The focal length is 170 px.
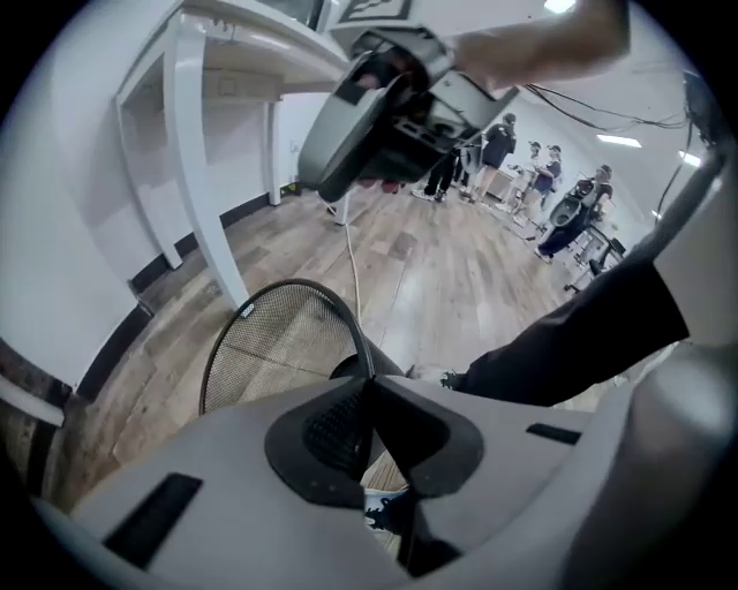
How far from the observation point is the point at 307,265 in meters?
0.709

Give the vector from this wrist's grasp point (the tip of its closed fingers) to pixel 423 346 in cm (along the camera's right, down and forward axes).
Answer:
(18.6, 13.6, 46.1)

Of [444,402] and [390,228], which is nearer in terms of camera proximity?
[444,402]

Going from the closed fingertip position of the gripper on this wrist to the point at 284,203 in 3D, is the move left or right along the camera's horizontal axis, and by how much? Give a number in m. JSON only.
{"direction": "left", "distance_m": 0.588}

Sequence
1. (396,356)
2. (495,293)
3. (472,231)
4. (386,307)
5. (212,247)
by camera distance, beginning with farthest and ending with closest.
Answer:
(472,231) → (495,293) → (386,307) → (396,356) → (212,247)

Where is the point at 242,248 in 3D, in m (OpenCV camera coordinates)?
(-0.585, -0.204, 0.699)

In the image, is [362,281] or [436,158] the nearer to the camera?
[436,158]

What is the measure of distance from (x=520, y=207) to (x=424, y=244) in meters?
3.623

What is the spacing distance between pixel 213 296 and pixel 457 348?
916 millimetres

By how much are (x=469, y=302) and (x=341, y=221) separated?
81.9cm

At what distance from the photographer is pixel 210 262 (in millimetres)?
324

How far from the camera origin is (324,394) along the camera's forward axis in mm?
81

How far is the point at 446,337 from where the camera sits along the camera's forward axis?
616 mm

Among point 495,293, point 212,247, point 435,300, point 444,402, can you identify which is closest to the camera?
point 444,402

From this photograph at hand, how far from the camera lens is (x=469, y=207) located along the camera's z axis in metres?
2.107

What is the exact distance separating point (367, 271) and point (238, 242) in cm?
65.2

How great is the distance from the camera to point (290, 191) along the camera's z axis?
1154 mm

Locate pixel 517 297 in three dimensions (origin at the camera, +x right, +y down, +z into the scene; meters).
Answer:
(0.955, 0.039, 0.910)

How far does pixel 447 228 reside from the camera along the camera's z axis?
1332mm

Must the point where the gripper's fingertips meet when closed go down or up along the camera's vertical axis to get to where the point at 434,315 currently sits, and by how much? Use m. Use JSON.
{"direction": "down", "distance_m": 0.041}

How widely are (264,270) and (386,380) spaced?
2.335 ft

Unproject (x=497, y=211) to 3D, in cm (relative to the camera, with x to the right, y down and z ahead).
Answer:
(248.3, -154.3, 269.4)

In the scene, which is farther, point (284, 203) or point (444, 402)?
point (284, 203)

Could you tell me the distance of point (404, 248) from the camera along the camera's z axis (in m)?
0.958

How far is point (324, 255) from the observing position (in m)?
0.778

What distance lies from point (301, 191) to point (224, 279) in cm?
112.6

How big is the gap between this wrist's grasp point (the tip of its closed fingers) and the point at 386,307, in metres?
0.548
